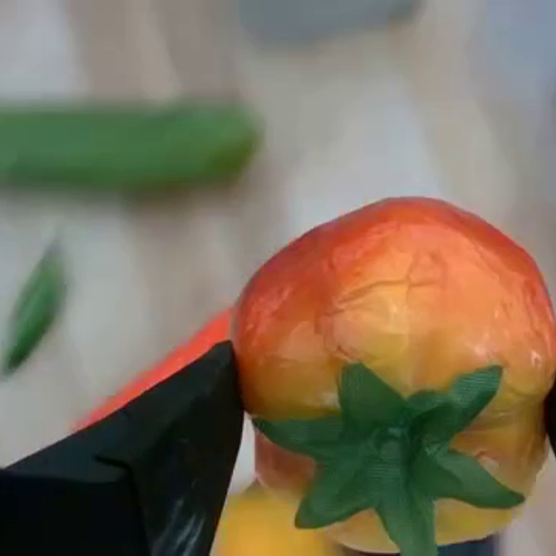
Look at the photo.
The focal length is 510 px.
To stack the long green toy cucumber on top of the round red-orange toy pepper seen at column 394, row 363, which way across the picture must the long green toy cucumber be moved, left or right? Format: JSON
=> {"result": "right"}
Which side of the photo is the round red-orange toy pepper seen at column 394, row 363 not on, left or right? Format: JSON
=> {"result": "left"}
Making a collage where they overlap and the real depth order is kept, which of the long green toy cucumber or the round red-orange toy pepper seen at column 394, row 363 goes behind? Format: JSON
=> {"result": "the long green toy cucumber"}
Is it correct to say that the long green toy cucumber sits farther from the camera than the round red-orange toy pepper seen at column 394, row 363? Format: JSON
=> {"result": "yes"}
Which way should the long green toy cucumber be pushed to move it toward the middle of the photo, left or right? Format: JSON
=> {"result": "right"}
